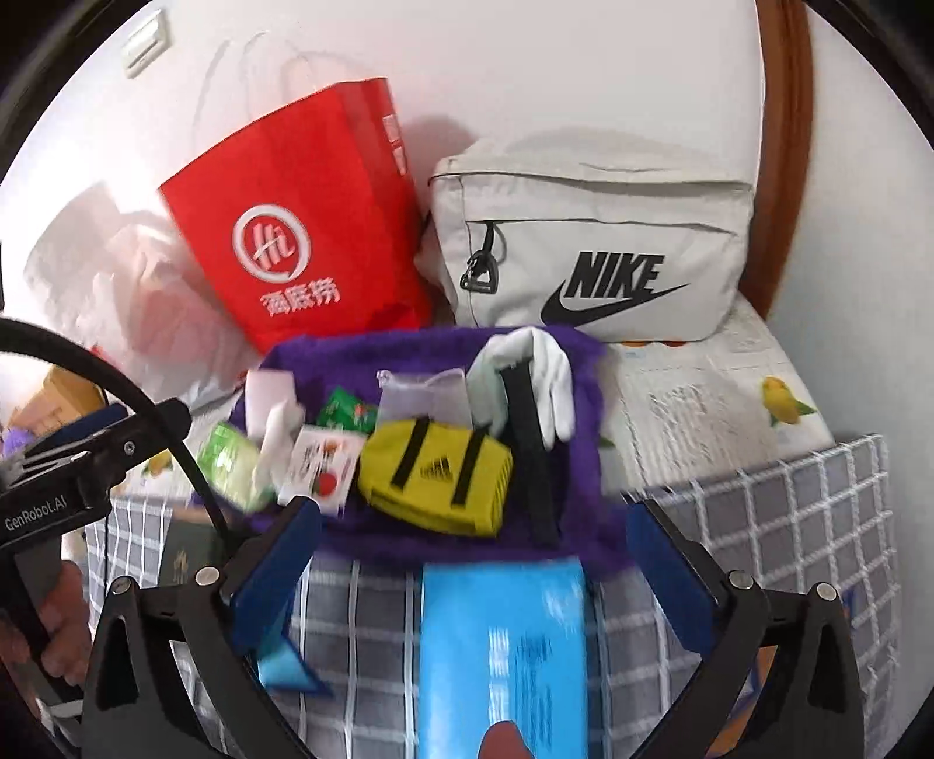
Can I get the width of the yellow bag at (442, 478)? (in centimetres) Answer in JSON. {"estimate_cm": 7.7}
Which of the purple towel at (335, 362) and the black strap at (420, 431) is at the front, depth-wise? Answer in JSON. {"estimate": "black strap"}
